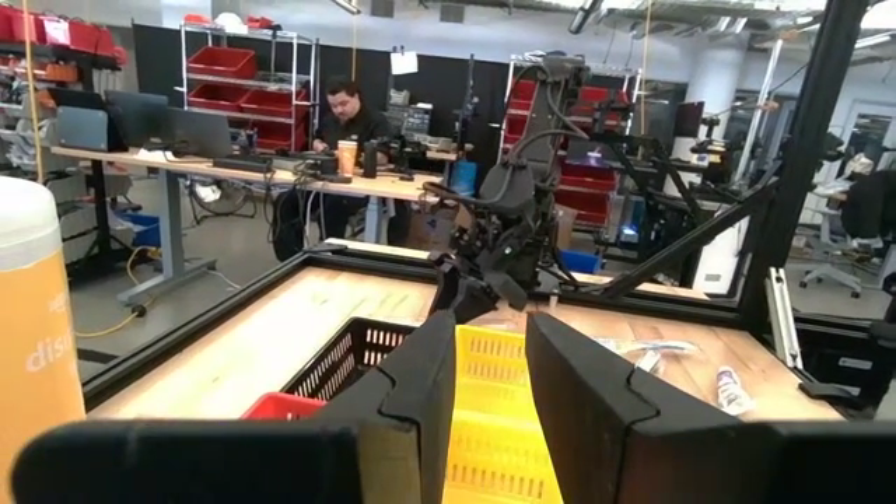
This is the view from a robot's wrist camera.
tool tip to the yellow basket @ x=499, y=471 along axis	0.163 m.
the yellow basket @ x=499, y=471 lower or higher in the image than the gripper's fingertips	Lower.
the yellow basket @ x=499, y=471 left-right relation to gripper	Right.
